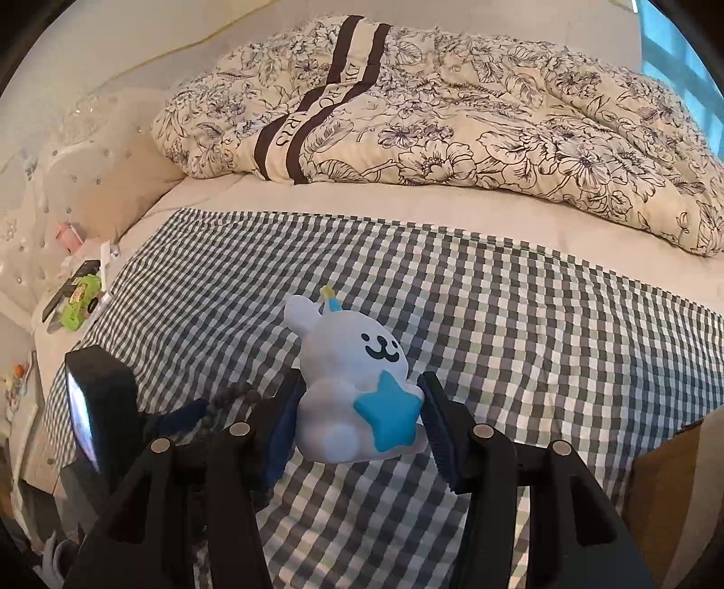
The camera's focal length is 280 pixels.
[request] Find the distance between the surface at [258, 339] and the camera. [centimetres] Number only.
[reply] 25
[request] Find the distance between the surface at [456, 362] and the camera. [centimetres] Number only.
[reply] 21
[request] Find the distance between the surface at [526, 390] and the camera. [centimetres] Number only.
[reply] 18
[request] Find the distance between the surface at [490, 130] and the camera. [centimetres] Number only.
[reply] 31
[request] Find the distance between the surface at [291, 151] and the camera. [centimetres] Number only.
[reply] 44
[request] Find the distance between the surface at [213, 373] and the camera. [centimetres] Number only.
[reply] 24
